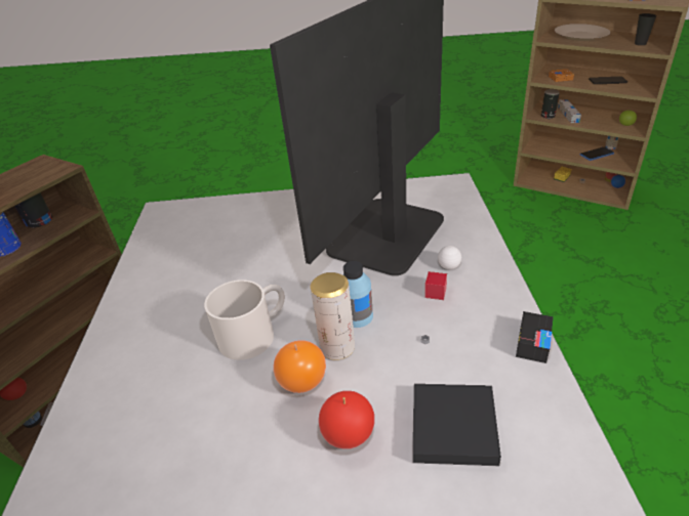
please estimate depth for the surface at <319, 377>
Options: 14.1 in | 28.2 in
28.2 in
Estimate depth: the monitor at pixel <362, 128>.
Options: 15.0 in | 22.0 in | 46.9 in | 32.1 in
32.1 in
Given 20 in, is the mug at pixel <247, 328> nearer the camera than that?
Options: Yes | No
No
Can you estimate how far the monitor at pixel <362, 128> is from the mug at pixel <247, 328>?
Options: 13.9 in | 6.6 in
13.9 in
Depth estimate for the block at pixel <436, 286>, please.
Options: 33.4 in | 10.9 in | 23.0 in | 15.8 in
33.4 in
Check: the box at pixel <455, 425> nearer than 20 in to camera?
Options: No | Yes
No
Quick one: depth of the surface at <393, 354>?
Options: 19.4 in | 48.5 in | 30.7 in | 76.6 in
30.7 in
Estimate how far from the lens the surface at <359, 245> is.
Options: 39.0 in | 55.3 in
39.0 in
